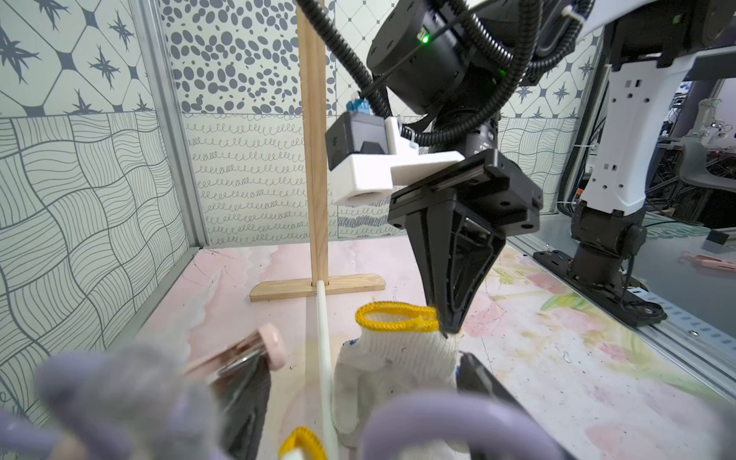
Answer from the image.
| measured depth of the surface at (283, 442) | 0.25 m |
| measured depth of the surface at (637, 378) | 0.31 m |
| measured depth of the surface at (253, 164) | 0.59 m |
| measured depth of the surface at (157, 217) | 0.48 m |
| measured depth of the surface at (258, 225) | 0.65 m |
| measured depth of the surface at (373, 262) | 0.53 m |
